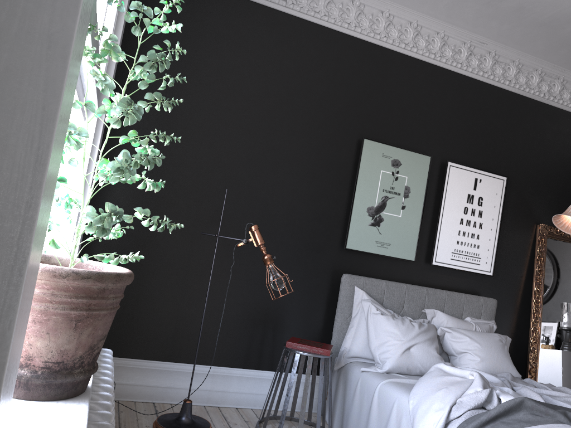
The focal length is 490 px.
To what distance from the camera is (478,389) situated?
3092 mm

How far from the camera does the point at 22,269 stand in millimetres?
865

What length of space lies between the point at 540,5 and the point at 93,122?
3974 millimetres

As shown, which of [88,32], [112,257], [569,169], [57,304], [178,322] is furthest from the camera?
[569,169]

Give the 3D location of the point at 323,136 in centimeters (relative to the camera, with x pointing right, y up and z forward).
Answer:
(35, 81, 459)

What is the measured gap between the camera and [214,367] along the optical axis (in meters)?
4.24

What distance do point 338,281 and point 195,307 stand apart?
1.35 metres

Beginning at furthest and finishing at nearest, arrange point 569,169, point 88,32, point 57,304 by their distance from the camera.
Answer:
1. point 569,169
2. point 88,32
3. point 57,304

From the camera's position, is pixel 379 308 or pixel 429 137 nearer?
pixel 379 308

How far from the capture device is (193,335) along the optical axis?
4.18 meters

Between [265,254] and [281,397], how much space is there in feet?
5.11

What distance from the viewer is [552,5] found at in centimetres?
430

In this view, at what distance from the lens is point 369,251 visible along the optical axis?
15.4 feet

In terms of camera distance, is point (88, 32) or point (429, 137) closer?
point (88, 32)

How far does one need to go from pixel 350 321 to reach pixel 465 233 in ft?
5.21

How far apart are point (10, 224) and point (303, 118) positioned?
3.84 metres

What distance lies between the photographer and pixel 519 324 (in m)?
5.37

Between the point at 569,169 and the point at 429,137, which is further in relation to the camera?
the point at 569,169

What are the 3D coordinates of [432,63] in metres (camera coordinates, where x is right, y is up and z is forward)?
(1.48, 1.61, 4.98)

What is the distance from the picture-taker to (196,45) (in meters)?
4.19

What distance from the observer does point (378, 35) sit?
474cm

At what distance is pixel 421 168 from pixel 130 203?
278 cm

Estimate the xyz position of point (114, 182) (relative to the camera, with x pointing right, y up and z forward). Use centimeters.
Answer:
(-44, 11, 126)
